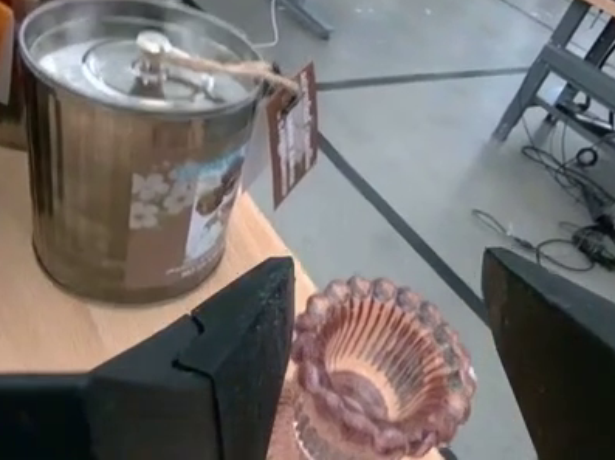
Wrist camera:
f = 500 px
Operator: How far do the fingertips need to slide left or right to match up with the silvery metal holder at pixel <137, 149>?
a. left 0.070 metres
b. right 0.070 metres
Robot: a
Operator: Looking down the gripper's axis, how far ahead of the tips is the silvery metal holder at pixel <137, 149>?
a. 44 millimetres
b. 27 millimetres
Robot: a
